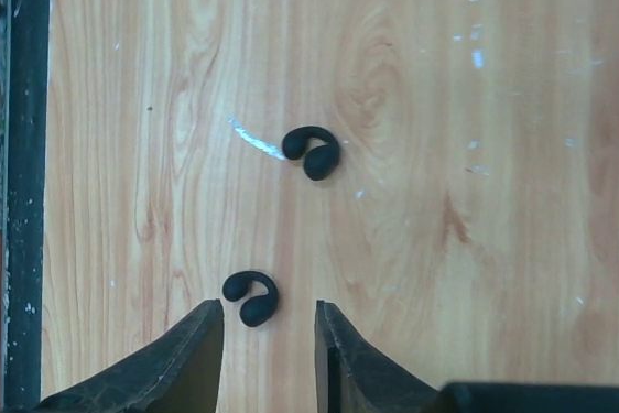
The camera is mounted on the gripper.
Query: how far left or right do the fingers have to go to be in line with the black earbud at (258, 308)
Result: left 0.5 cm
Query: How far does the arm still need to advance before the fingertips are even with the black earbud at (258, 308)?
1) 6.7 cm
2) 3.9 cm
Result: 2) 3.9 cm
